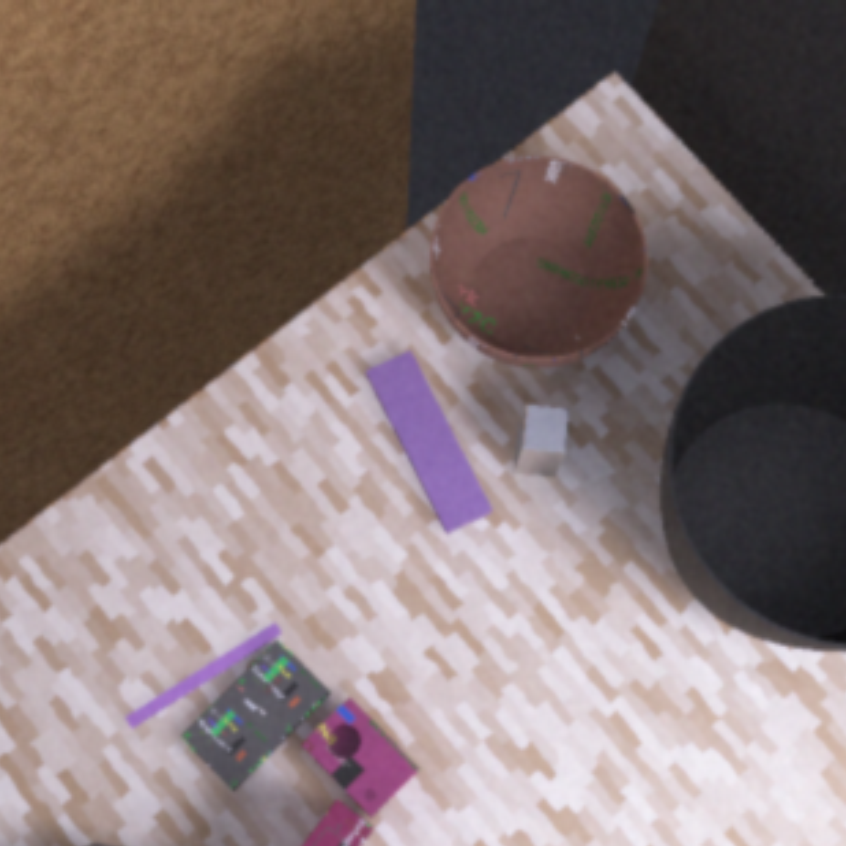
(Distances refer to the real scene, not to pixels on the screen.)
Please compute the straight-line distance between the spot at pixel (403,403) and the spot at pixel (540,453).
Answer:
0.111 m
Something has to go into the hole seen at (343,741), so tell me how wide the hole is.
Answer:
0.022 m
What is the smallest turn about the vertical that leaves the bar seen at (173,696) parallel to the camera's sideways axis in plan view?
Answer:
33 degrees
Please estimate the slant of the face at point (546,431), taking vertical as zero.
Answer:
90 degrees
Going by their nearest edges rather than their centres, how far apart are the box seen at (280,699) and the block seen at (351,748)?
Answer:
0.012 m
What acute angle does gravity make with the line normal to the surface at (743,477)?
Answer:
0 degrees
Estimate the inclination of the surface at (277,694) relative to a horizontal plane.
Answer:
0 degrees
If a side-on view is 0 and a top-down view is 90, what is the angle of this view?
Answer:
74 degrees
